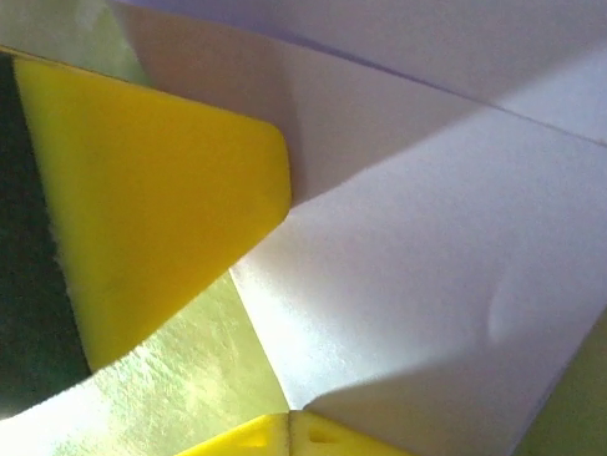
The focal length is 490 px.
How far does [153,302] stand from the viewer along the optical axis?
5.9 cm

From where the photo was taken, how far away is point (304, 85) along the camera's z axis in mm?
76

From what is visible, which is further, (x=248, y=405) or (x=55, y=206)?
(x=248, y=405)

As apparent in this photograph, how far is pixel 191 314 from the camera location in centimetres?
10.4

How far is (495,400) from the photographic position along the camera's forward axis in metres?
0.070

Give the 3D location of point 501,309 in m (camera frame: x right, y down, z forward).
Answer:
(0.027, 0.011, 0.067)

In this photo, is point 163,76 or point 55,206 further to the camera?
point 163,76

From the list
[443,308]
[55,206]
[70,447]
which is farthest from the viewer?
[70,447]

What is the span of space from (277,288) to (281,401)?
24 millimetres

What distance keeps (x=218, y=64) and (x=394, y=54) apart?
0.104ft

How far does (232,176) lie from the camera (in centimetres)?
6.7

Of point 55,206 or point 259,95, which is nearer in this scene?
point 55,206

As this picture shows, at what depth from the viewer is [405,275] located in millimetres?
74

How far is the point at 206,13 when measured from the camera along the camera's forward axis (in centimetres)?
8.5

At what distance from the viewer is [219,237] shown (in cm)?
6.6

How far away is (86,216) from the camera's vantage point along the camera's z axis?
51 mm

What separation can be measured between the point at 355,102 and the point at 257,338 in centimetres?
4.9

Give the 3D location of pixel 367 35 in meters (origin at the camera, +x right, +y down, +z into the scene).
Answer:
(0.009, -0.027, 0.070)

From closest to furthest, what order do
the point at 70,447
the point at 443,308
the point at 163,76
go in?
the point at 443,308 → the point at 163,76 → the point at 70,447

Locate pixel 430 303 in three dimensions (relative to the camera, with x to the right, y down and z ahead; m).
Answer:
(0.019, 0.011, 0.072)

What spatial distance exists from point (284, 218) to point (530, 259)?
38 mm

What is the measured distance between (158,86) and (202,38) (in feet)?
0.048
